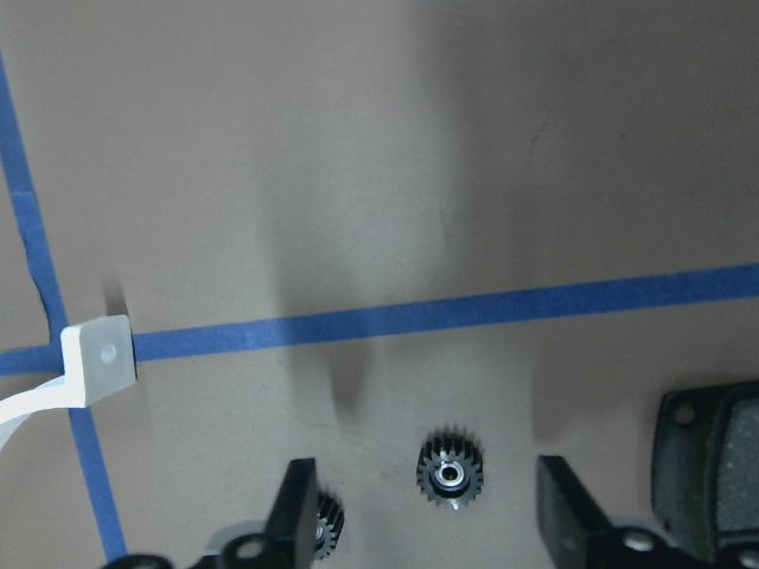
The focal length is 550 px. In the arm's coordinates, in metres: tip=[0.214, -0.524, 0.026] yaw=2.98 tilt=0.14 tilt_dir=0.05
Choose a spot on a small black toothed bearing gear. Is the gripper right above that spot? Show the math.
Small black toothed bearing gear: at (448, 467)
Going straight down, the gripper lands at: (429, 449)
Error right in the image ≈ 0.006 m
Error up in the image ≈ -0.006 m
Image right, in the arm's axes = (cos(yaw), sin(yaw)) = (cos(2.98), sin(2.98)) = (-0.987, 0.161)
Image up, in the arm's axes = (-sin(yaw), cos(yaw)) = (-0.161, -0.987)
Move = error right × image right + error up × image up = 0.006 × (-0.987, 0.161) + (-0.006) × (-0.161, -0.987) = (-0.005, 0.007) m
Goal = tip + move = (0.214, -0.524) + (-0.005, 0.007) = (0.209, -0.517) m
Length of the move = √((-0.005)² + 0.007²) = 0.009 m
Lined up (within 0.02 m)? 0.009 < 0.02, so yes
